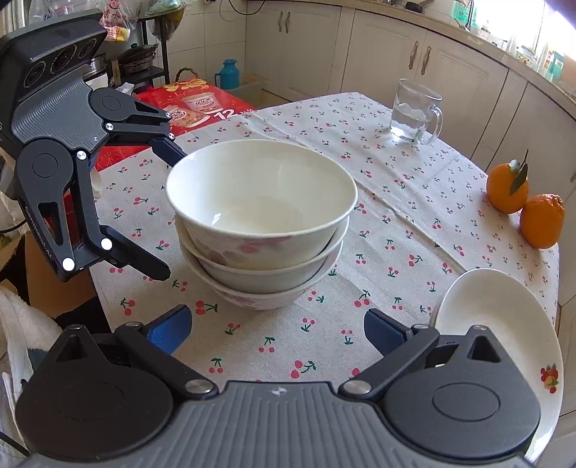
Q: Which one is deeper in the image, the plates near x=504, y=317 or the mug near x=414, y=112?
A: the mug
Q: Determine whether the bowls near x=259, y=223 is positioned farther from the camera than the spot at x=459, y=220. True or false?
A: false
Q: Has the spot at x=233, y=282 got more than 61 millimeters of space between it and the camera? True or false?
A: true
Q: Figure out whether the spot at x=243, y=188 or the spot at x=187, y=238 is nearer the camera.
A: the spot at x=187, y=238
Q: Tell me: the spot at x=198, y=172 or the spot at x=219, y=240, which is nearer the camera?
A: the spot at x=219, y=240
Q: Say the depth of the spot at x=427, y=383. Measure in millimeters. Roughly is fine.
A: 54 millimeters
